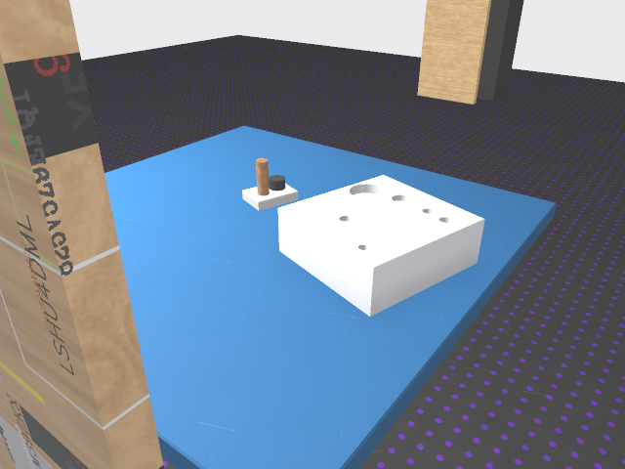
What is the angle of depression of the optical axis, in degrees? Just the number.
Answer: 29
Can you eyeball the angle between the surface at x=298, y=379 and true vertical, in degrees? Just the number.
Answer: 90
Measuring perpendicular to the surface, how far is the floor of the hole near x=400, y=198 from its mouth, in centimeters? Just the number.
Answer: 0.9
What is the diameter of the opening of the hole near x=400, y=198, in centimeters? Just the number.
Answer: 2.5
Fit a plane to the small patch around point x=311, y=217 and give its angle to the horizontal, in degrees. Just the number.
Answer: 0
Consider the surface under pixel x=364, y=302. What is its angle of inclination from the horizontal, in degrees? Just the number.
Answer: 90
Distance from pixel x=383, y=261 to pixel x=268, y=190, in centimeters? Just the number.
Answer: 32.6
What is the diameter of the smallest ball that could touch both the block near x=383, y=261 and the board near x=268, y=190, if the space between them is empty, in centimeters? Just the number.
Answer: 12.0
